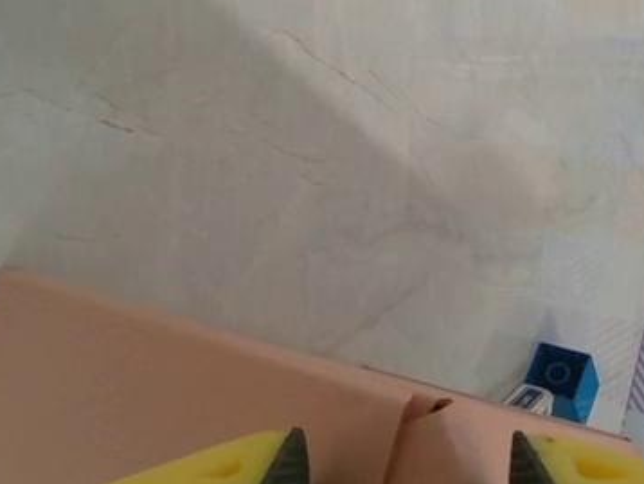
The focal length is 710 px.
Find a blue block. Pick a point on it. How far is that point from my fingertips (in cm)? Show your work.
Where the fingertips would meet: at (407, 469), depth ≈ 9.3 cm
Blue block: at (565, 371), depth ≈ 41.2 cm
Ahead = object depth - fingertip depth = 41.2 - 9.3 = 31.9 cm
Right of the fingertips ≈ 9.5 cm
Down from the fingertips ≈ 6.4 cm
Total distance = sqrt(ahead^2 + right^2 + down^2) = sqrt(31.9^2 + 9.5^2 + 6.4^2) = 33.9 cm
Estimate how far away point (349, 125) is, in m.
0.239
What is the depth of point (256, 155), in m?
0.204
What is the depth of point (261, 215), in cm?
20.9
